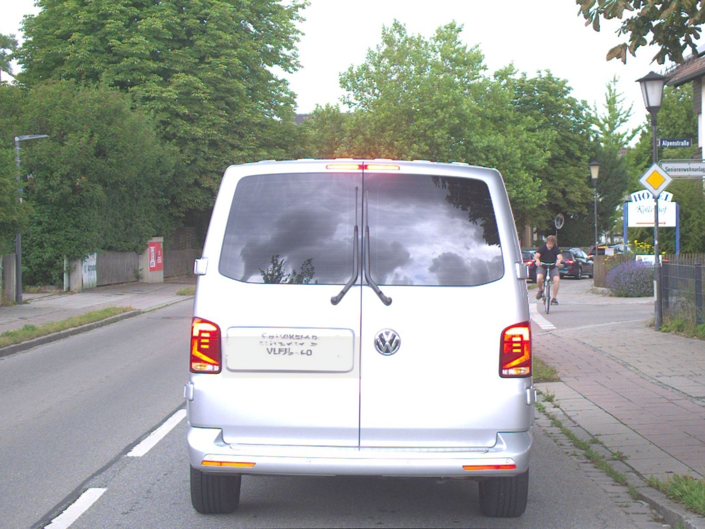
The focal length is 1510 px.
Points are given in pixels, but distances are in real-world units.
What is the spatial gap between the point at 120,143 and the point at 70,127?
55.1 inches

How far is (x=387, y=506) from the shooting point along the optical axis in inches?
334

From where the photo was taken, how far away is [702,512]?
803 centimetres

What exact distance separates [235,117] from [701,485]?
148ft

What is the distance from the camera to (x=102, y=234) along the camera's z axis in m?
41.7

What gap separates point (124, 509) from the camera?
340 inches

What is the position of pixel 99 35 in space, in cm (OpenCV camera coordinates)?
(-901, -811, 5379)

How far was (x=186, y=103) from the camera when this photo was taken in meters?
52.1

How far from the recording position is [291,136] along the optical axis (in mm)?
55563

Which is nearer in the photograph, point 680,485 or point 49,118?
point 680,485

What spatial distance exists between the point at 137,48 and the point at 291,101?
27.7 feet

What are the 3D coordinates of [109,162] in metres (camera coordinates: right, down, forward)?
(-6.57, -2.74, 40.82)

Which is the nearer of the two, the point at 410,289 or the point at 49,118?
the point at 410,289

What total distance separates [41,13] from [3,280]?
25.8 meters

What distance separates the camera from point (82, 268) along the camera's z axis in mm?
41627

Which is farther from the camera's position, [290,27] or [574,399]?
[290,27]

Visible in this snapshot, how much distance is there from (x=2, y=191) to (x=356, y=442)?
2324cm

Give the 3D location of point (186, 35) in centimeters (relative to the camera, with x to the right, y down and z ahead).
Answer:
(-591, -809, 5376)

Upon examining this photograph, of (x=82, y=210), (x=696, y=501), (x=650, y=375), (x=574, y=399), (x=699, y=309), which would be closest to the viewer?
(x=696, y=501)

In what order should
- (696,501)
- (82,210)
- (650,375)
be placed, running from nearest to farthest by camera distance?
(696,501) < (650,375) < (82,210)

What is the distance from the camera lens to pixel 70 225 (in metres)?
41.1

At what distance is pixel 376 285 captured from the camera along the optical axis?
7551 millimetres

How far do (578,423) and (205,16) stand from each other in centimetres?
4309
